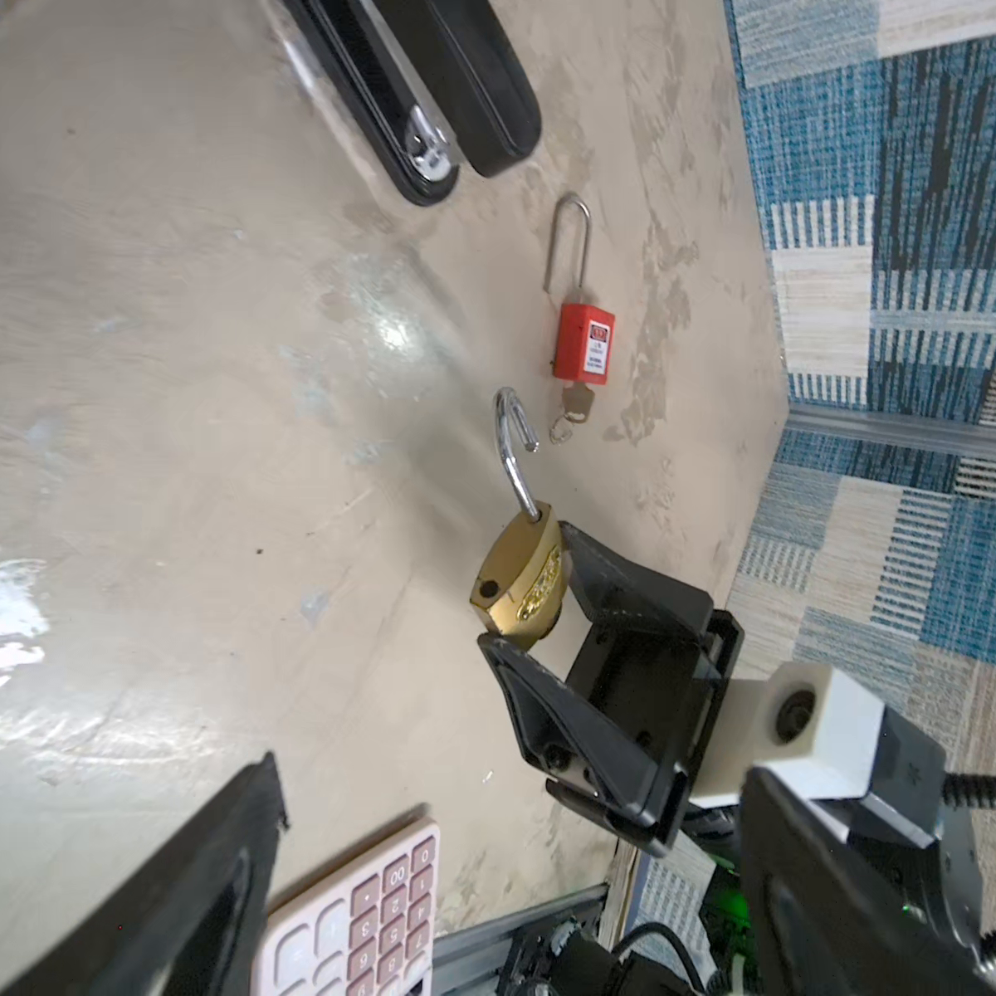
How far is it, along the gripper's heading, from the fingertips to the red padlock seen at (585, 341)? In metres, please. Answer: 0.294 metres
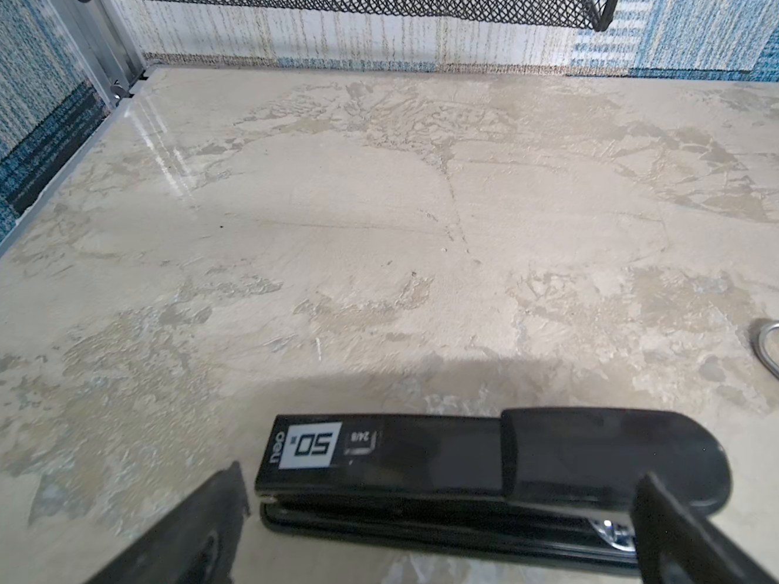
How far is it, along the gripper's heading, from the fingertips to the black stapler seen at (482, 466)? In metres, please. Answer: 0.020 metres
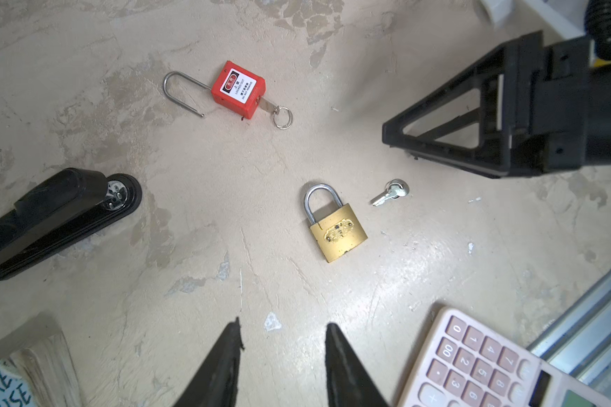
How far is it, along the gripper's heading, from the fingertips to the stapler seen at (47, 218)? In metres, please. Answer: 0.107 metres
